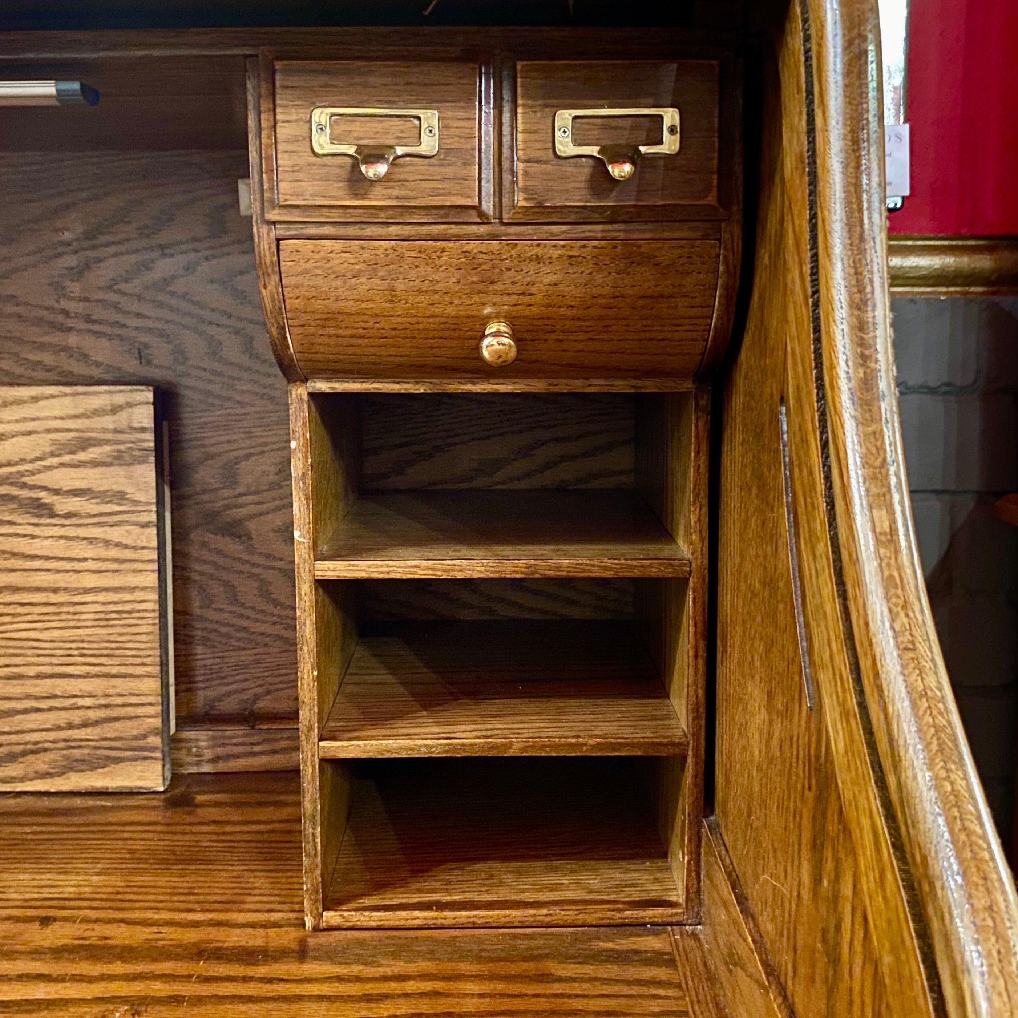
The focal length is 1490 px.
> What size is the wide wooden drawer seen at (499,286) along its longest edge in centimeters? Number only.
24.7
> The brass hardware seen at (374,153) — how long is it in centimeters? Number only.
7.1
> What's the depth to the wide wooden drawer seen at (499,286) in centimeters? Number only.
86.1
